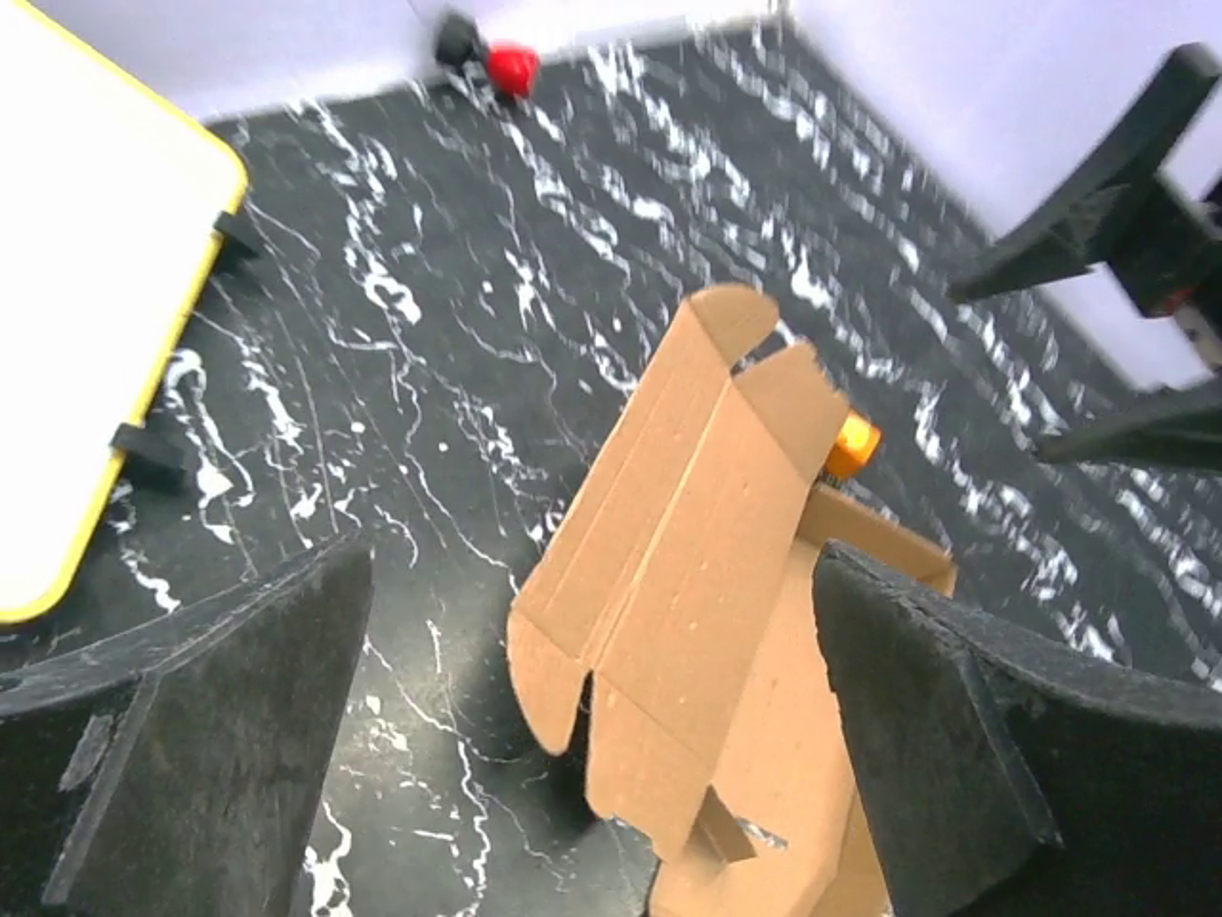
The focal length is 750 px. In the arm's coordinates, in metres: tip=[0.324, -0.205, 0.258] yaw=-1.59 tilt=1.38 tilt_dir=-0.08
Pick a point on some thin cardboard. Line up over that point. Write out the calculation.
Thin cardboard: pixel (663, 602)
Spot straight below the gripper: (443, 741)
Error right in the picture ≈ 0.081 m
Error up in the picture ≈ 0.051 m
Picture right, in the arm's axes = (cos(yaw), sin(yaw)) = (cos(-1.59), sin(-1.59)) = (-0.019, -1.000)
Picture up, in the arm's axes = (-sin(yaw), cos(yaw)) = (1.000, -0.019)
Move = error right * picture right + error up * picture up = 0.081 * (-0.019, -1.000) + 0.051 * (1.000, -0.019) = (0.049, -0.082) m
Goal = tip + move = (0.324, -0.205) + (0.049, -0.082) = (0.373, -0.287) m
Length of the move = sqrt(0.049^2 + (-0.082)^2) = 0.096 m
Lined up before moving (within 0.02 m)? 0.096 >= 0.02, so no
